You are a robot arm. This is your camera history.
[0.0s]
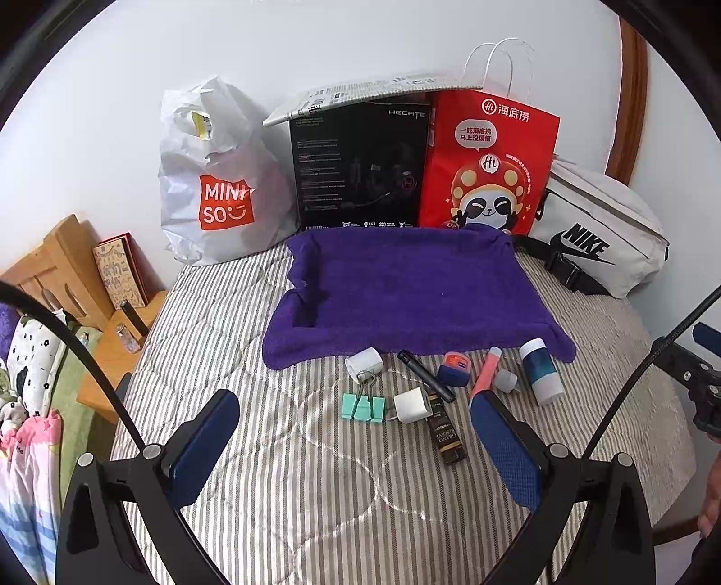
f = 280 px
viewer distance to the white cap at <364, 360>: 27.9 cm
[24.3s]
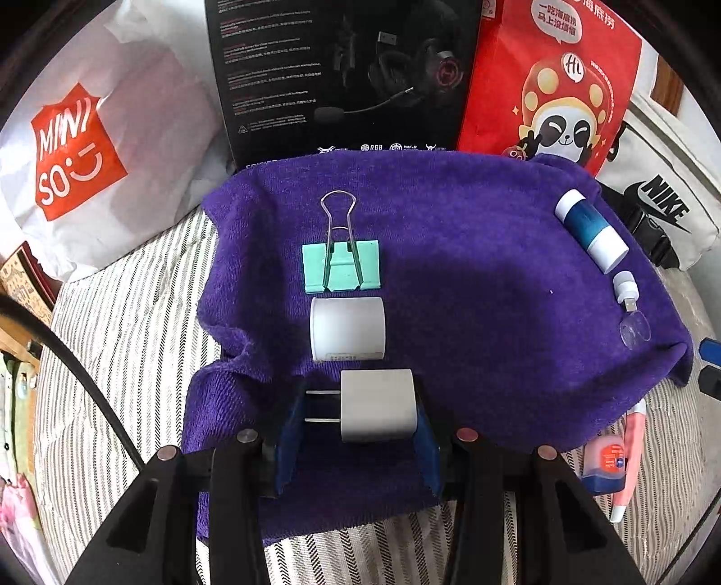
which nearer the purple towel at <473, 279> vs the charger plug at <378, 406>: The charger plug
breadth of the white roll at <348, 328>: 3.1 cm
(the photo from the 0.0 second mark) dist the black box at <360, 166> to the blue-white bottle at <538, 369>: 37.4 cm
